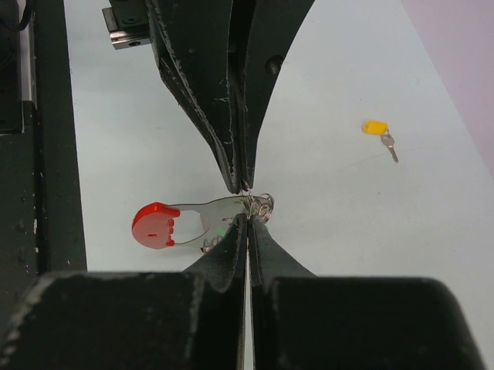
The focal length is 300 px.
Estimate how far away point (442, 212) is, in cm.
50.2
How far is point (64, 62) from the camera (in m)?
0.386
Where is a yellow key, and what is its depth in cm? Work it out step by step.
Pixel: (373, 127)
Endpoints: (362, 128), (387, 128)
Size in the image = 387 - 362 = 25 px
True size: about 4.4 cm
Distance from the camera = focal length * true size / size in the image = 300 * 4.4 / 25 = 52.8 cm
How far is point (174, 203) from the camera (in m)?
0.362
